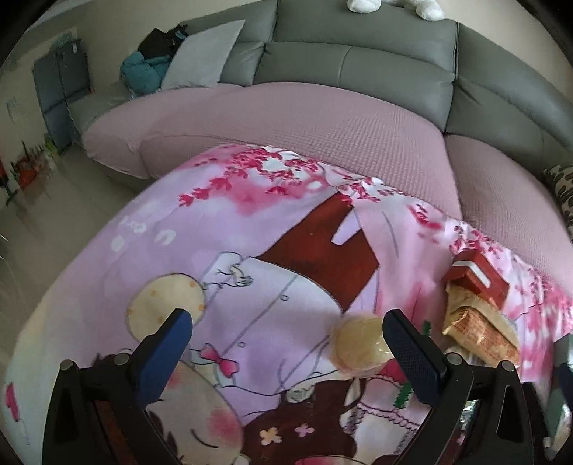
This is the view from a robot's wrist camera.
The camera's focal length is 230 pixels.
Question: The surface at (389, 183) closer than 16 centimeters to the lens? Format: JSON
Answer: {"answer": false}

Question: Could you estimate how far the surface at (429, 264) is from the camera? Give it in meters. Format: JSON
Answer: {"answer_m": 0.174}

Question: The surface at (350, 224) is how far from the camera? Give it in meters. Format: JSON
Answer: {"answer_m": 0.202}

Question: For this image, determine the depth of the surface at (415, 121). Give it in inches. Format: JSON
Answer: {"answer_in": 20.0}

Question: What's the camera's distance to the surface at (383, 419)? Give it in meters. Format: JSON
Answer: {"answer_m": 0.098}

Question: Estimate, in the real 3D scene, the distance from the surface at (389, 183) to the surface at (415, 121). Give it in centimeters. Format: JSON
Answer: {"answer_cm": 39.5}

